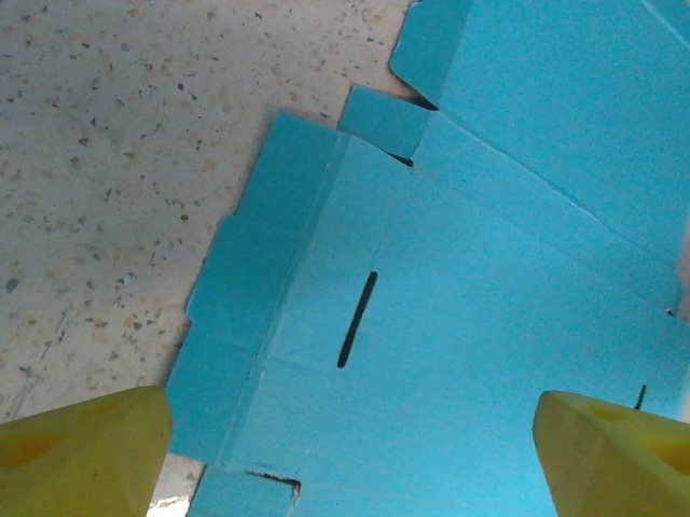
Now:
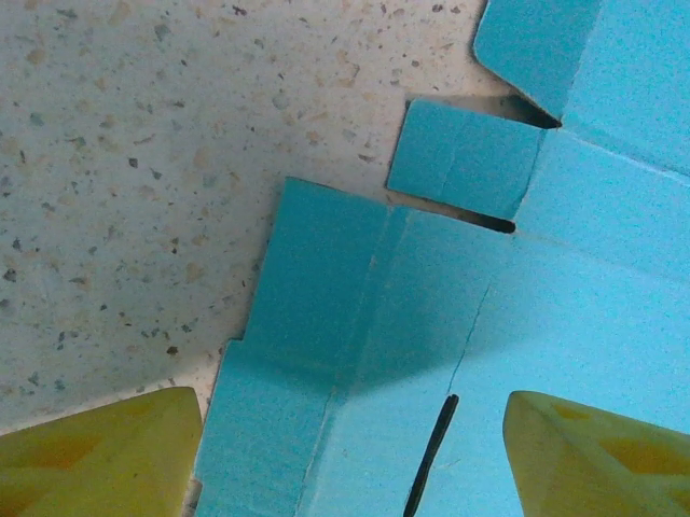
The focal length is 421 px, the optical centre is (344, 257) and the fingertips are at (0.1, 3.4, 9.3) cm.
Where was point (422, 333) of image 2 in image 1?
[355, 220]
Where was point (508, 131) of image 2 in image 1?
[408, 108]
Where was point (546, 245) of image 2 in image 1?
[431, 178]
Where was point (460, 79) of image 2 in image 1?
[382, 80]
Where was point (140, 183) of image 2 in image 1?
[182, 100]
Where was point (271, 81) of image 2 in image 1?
[272, 57]
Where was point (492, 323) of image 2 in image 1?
[398, 226]
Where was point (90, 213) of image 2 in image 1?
[146, 112]
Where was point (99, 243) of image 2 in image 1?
[149, 132]
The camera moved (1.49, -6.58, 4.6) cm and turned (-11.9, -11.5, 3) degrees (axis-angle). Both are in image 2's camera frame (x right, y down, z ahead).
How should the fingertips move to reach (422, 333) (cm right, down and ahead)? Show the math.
Match in image 1: (355, 220)
Lens distortion: small
Corrected for the turn = (355, 220) rotated by (11.9, 11.5, -3) degrees = (439, 124)
Disparity in y = 124 - 333 = -209 px
Pixels from centre = 124 - 257 = -133 px
Depth = (focal length * move down - pixels from centre * move ahead) / disparity = (421 * (-6.58) - (-133) * 4.6) / (-209) = (-2770.18 - (-611.8)) / (-209) = -2158.38 / (-209) = 10.3 cm
Right of the camera = (x - centre x) * depth / focal length = (422 - 344) * 10.3 / 421 = 1.9 cm
Down from the camera = (y - centre y) * depth / focal length = (333 - 257) * 10.3 / 421 = 1.9 cm
Offset = (right, down, depth) - fingertips = (1.9, 1.9, 10.3) - (0.1, 3.4, 9.3) = (1.8, -1.5, 1.0) cm
Between the fingers? no
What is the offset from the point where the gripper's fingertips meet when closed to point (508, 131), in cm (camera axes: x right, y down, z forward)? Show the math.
Match in image 1: (408, 108)
Lens distortion: small
Corrected for the turn = (408, 108) rotated by (11.9, 11.5, -3) degrees = (499, -18)
Disparity in y = -18 - 131 = -149 px
Pixels from centre = -18 - 257 = -275 px
Depth = (focal length * move down - pixels from centre * move ahead) / disparity = (421 * (-6.58) - (-275) * 4.6) / (-149) = (-2770.18 - (-1265)) / (-149) = -1505.18 / (-149) = 10.1 cm
Right of the camera = (x - centre x) * depth / focal length = (508 - 344) * 10.1 / 421 = 3.9 cm
Down from the camera = (y - centre y) * depth / focal length = (131 - 257) * 10.1 / 421 = -3.0 cm
Offset = (right, down, depth) - fingertips = (3.9, -3.0, 10.1) - (0.1, 3.4, 9.3) = (3.8, -6.4, 0.8) cm
Between the fingers? no
